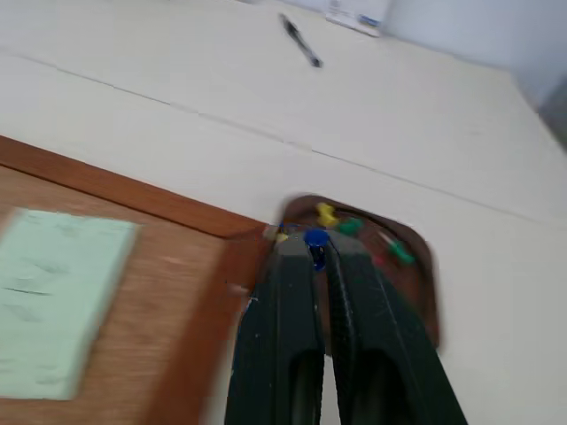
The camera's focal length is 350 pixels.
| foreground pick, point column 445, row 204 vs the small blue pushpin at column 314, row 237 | The small blue pushpin at column 314, row 237 |
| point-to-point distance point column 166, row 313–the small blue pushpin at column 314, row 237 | 8.1 cm |
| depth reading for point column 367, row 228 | 21.0 cm |
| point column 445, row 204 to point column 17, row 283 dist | 27.1 cm |
